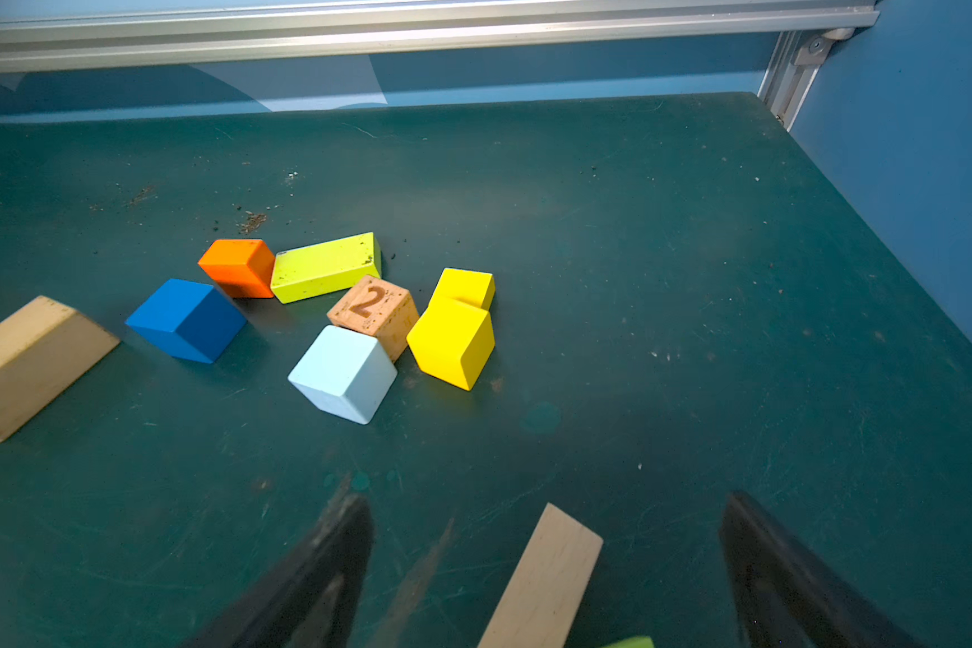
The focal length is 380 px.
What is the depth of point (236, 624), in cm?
6.3
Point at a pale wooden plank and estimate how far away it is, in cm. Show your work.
Pixel: (540, 582)
Opposite edges: (509, 580), (576, 613)
Apparent span = √((576 − 509)² + (613 − 580)²) = 75 px
True span ≈ 2.5 cm
Depth = focal length × true span ÷ apparent span = 380 × 2.5 ÷ 75 = 12.7 cm
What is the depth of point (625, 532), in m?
0.156
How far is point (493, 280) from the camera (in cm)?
22.8
